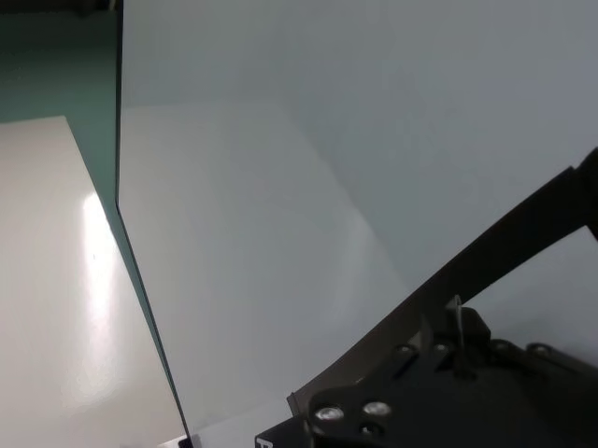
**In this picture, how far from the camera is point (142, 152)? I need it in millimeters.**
679

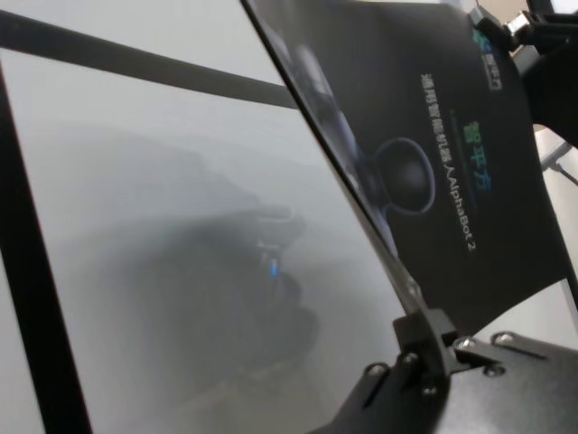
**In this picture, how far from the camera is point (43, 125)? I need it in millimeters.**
204

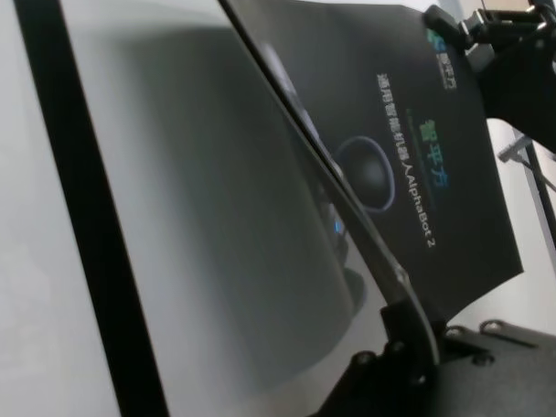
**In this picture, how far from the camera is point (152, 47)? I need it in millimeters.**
195

